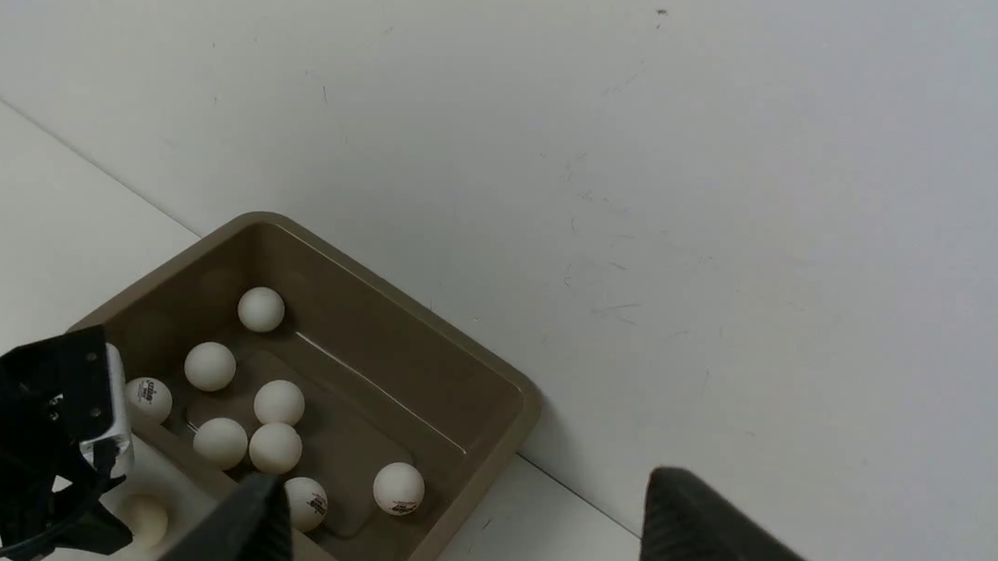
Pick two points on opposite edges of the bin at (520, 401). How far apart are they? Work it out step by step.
True size ~ 31.2 cm
Edges: (150, 272), (470, 514)
Size in the image = sqrt((470 - 150)**2 + (514 - 272)**2) = 401 px
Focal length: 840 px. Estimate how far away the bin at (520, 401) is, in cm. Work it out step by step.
Distance from the camera = focal length * true size / size in the image = 840 * 31.2 / 401 = 65.4 cm
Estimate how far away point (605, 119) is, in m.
0.501
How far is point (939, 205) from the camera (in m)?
0.425
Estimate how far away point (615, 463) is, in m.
0.669
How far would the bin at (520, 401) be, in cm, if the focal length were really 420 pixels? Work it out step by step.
Distance from the camera = focal length * true size / size in the image = 420 * 31.2 / 401 = 32.7 cm
